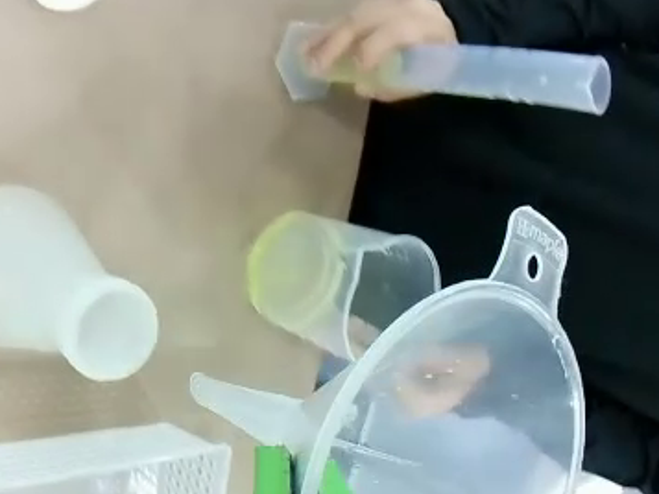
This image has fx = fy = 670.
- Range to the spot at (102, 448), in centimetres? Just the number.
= 43.9
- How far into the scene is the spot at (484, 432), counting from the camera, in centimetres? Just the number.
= 19.1
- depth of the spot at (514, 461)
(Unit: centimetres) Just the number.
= 18.9
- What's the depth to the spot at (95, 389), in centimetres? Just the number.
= 47.2
